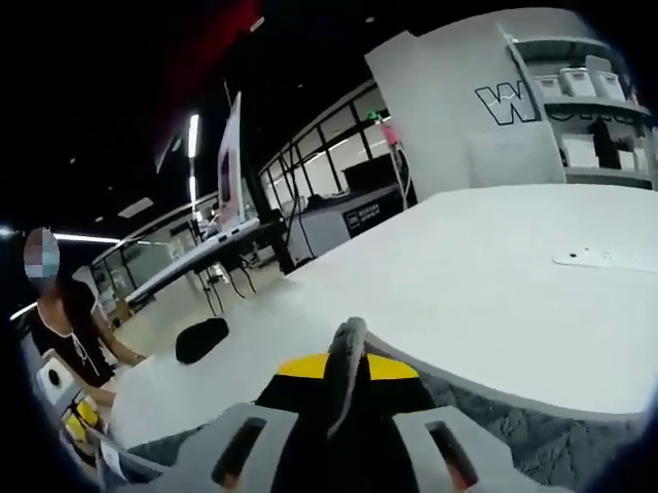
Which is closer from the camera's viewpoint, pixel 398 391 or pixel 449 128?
pixel 398 391

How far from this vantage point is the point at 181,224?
13.422 feet

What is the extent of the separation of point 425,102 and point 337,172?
2330mm

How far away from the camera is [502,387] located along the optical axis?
0.283 feet

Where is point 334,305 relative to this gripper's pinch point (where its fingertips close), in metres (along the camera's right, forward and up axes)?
(-0.019, 0.137, -0.006)

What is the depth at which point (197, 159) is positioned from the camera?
122.82 inches

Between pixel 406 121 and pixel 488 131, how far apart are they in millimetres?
957

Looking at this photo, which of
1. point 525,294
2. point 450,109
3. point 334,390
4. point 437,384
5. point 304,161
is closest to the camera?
point 334,390

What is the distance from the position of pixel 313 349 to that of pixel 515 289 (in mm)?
209

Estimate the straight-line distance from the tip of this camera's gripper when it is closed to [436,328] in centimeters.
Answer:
8.0

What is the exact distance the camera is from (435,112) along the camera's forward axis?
1.819 metres

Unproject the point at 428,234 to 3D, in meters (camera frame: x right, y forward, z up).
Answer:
(0.168, 0.393, 0.042)

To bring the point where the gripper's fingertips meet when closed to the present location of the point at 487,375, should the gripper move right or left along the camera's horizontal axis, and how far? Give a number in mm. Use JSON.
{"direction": "right", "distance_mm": 84}

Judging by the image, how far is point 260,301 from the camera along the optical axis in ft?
1.160

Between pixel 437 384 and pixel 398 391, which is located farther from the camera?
pixel 437 384

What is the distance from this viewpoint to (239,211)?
0.321 m

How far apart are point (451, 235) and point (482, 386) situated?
0.984ft

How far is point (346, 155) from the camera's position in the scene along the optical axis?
3.603 metres

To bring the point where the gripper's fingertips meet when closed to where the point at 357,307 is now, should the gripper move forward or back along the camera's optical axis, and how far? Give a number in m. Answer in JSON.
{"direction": "forward", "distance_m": 0.116}

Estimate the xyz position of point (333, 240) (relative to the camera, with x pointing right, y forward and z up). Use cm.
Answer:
(-7.3, 217.4, 15.5)

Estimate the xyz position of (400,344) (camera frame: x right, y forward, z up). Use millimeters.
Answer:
(49, 165, -73)

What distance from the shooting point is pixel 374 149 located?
10.412ft

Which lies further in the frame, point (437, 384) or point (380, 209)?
point (380, 209)

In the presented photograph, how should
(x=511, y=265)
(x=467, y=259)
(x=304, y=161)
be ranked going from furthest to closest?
1. (x=304, y=161)
2. (x=467, y=259)
3. (x=511, y=265)

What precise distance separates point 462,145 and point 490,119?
0.473 m

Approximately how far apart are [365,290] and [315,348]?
10.9 cm

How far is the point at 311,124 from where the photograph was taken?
370.9cm
